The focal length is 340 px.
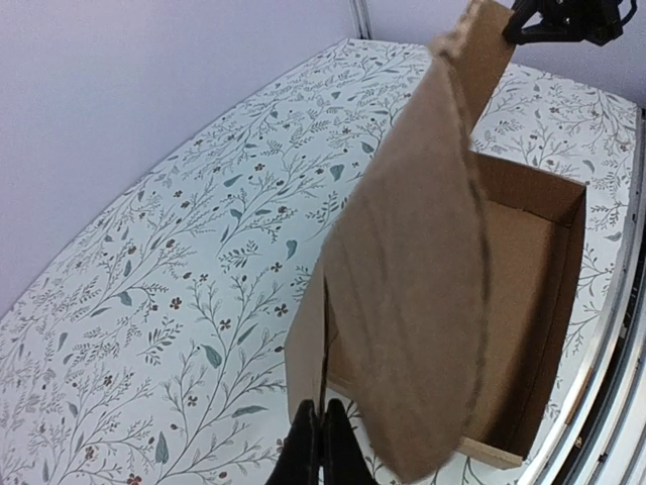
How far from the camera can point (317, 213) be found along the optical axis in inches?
16.16

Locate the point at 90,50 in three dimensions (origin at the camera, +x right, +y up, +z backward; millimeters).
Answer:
(-379, 309, -423)

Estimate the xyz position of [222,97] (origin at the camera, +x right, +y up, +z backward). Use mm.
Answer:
(-200, 287, -650)

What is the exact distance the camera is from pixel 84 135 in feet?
1.58

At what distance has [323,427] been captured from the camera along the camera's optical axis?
2.99 inches

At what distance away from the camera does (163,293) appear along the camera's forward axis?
1.281 ft

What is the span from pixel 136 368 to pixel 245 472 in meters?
0.18

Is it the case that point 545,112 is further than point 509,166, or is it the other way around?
point 545,112

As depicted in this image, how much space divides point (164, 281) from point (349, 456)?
39.4cm

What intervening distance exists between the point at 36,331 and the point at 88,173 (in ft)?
0.94

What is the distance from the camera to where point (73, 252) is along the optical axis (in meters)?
0.51

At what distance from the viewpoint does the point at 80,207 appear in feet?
1.72

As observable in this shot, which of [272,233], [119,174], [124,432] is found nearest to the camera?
[124,432]

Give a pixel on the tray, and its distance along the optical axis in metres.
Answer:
[526, 262], 0.284 metres

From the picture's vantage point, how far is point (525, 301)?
26.5 centimetres

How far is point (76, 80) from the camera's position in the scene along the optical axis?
0.43 metres

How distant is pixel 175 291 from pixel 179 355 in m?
0.09
